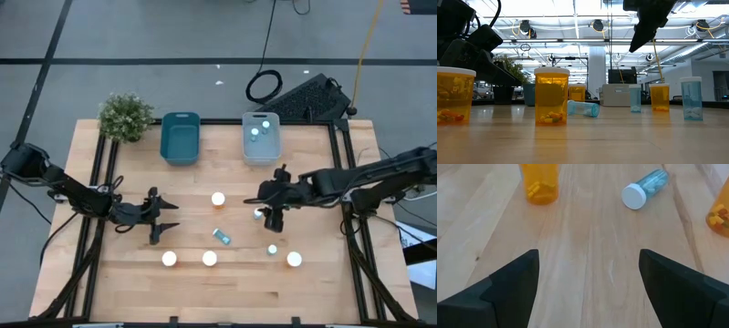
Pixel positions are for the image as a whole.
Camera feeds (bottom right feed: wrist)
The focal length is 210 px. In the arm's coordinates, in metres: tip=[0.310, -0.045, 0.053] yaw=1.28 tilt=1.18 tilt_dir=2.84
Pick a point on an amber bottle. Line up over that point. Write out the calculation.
Amber bottle: pixel (537, 165)
Going straight down, the gripper lands at: (583, 313)
Error right in the picture ≈ -0.042 m
Error up in the picture ≈ 0.116 m
Picture right, in the arm's axes = (cos(yaw), sin(yaw)) = (cos(1.28), sin(1.28)) = (0.287, 0.958)
Picture up, in the arm's axes = (-sin(yaw), cos(yaw)) = (-0.958, 0.287)
Move = error right × picture right + error up × picture up = -0.042 × (0.287, 0.958) + 0.116 × (-0.958, 0.287) = (-0.123, -0.007) m
Goal = tip + move = (0.310, -0.045) + (-0.123, -0.007) = (0.187, -0.052) m
Distance to move = √((-0.123)² + (-0.007)²) = 0.123 m
Lined up before the move (within 0.02 m)? 0.123 ≥ 0.02, so no
